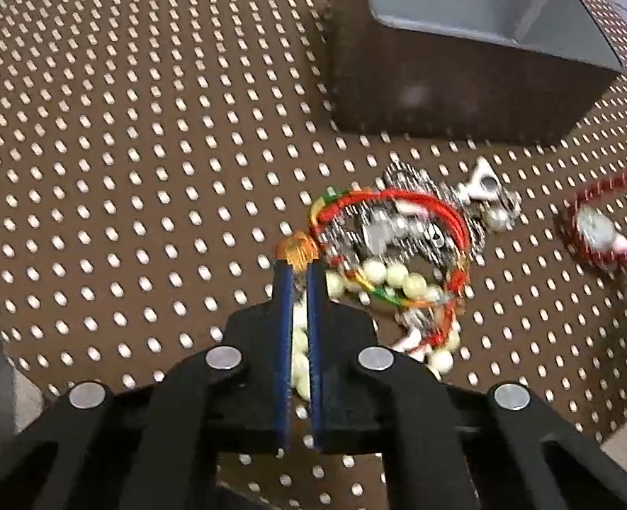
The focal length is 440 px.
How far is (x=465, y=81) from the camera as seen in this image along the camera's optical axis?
166mm

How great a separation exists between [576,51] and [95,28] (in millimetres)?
286

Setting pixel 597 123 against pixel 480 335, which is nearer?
pixel 480 335

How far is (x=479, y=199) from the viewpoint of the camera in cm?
20.1

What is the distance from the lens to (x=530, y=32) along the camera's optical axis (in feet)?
0.784

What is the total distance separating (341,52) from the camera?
18.8 cm

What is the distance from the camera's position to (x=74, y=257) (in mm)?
159

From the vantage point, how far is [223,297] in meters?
0.166

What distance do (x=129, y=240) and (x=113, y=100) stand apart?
75 mm

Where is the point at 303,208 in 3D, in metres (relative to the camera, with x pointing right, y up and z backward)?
(-0.004, 0.020, -0.186)

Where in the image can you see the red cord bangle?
(389, 205)

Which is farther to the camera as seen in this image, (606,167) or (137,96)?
(606,167)

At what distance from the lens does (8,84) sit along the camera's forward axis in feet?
0.588

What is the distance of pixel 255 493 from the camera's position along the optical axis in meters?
0.144

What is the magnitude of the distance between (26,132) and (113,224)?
0.070m

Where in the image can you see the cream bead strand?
[392, 276]

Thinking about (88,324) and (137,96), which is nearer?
(88,324)

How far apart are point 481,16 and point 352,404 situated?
24.9 cm

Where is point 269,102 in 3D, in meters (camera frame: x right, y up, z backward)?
(-0.021, 0.074, -0.203)
